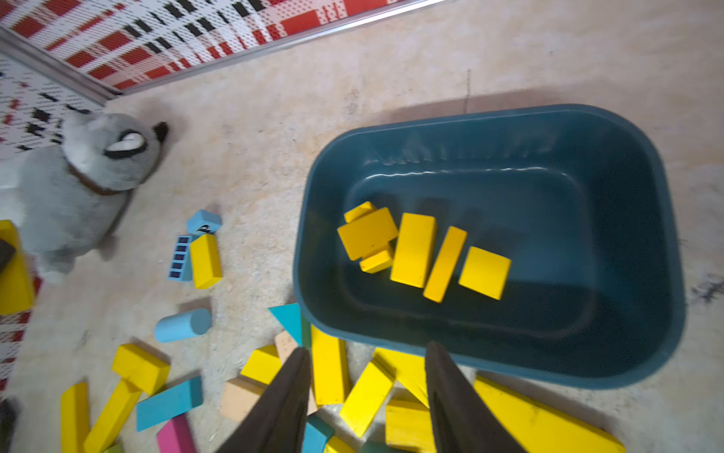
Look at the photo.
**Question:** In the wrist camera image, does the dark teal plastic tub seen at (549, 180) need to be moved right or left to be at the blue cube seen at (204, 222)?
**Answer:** left

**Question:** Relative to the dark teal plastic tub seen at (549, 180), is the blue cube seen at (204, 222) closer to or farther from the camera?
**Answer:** farther

